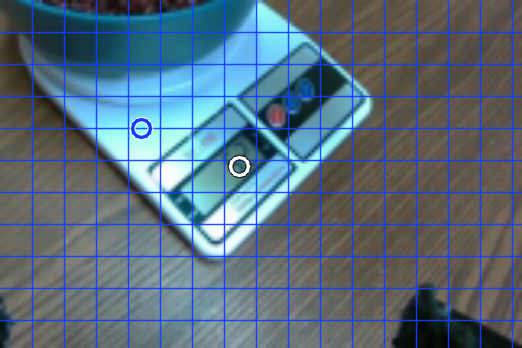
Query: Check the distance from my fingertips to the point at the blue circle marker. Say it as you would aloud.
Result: Fifteen centimetres
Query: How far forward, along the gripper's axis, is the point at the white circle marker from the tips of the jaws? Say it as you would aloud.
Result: Fourteen centimetres
